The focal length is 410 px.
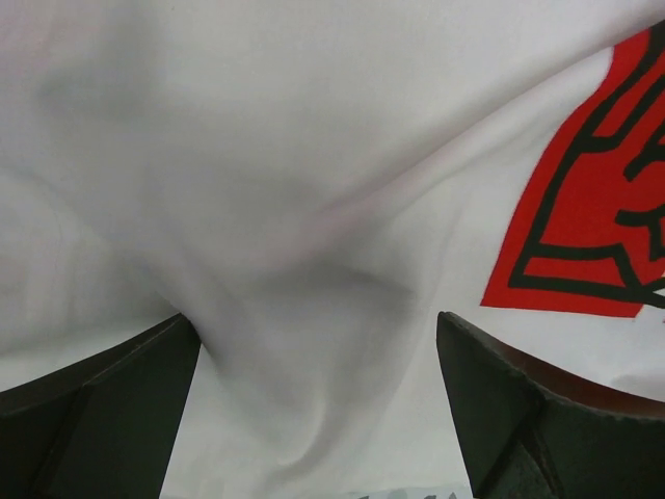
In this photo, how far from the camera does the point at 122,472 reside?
0.305 feet

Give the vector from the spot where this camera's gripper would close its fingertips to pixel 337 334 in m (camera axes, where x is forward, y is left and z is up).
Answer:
(0.032, -0.007, -0.012)

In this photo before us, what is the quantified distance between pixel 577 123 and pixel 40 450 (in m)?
0.197

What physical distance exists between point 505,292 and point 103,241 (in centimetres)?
17.2

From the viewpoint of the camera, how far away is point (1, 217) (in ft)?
0.431

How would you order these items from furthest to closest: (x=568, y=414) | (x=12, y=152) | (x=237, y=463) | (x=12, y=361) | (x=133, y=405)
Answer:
(x=237, y=463) > (x=12, y=361) > (x=12, y=152) > (x=133, y=405) > (x=568, y=414)

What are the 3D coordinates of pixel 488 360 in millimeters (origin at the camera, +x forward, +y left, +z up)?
(98, -36, -26)

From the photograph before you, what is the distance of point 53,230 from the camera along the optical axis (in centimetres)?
13.6

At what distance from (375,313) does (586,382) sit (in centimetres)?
10.5

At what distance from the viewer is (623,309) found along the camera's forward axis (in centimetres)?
21.5

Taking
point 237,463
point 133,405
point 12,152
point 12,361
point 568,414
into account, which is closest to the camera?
point 568,414

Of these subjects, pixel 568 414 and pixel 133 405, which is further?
pixel 133 405

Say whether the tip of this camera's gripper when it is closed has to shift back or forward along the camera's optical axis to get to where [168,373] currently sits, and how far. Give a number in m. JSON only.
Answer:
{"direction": "back", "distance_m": 0.030}

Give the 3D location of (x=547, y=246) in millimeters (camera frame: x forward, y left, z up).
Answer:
(187, -97, 3)

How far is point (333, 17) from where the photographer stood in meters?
0.130

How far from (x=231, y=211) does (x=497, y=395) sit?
0.345 ft

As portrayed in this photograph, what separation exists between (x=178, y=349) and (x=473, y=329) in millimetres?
91

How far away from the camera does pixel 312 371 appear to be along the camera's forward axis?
0.608ft

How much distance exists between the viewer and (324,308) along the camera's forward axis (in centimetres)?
17.4

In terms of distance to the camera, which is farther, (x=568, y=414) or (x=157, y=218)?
(x=157, y=218)

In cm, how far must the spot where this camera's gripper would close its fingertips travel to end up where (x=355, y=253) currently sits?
3.4

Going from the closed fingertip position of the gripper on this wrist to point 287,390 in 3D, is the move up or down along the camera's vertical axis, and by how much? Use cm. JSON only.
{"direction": "down", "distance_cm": 3.9}

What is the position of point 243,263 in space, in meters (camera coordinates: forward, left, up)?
(0.157, 0.037, -0.004)

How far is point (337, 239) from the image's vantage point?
0.531 ft

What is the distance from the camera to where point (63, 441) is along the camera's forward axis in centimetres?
7.3

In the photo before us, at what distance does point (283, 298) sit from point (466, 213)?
0.277ft

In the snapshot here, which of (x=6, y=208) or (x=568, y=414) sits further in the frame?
(x=6, y=208)
